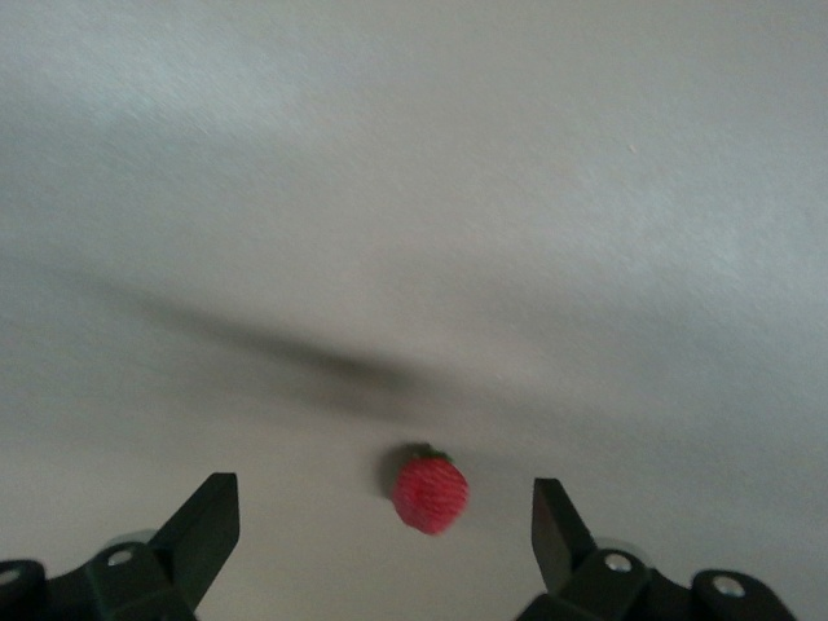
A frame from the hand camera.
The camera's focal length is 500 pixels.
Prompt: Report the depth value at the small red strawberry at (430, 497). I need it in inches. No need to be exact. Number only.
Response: 8

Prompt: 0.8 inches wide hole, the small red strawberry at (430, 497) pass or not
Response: No

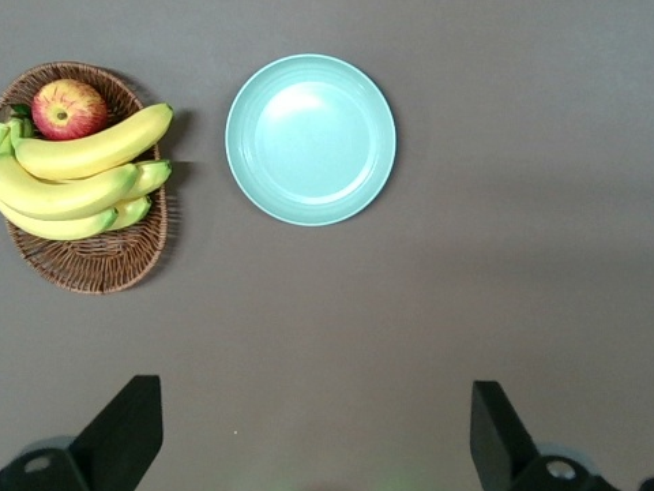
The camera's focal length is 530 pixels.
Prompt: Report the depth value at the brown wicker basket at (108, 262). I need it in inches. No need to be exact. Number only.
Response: 26

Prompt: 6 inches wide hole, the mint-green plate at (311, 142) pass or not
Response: No

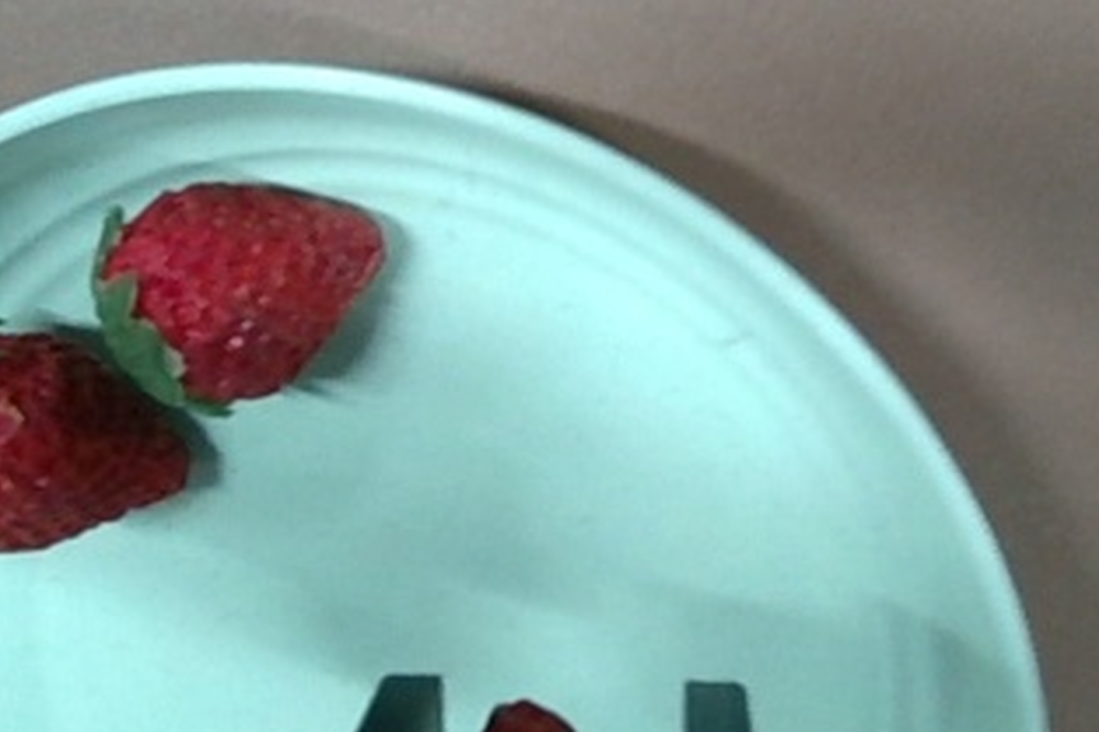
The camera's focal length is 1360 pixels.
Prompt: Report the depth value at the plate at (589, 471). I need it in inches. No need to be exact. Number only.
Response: 8

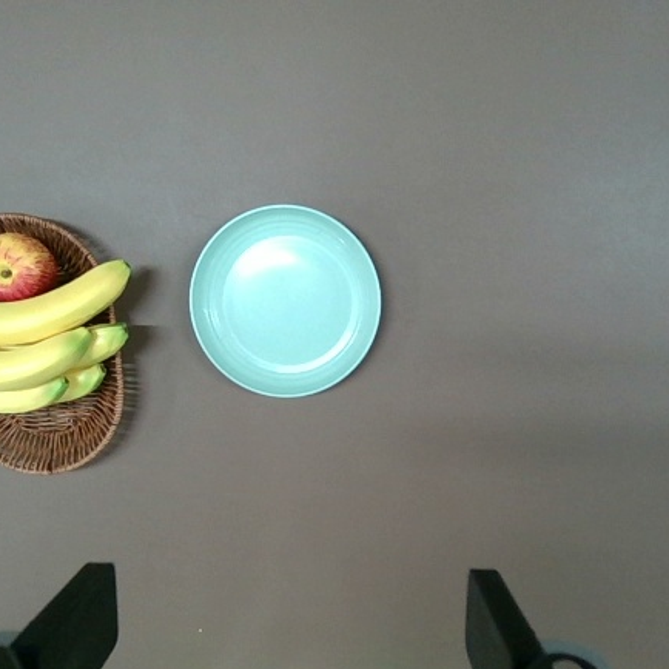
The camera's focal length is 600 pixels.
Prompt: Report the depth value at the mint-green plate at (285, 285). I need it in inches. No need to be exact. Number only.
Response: 25

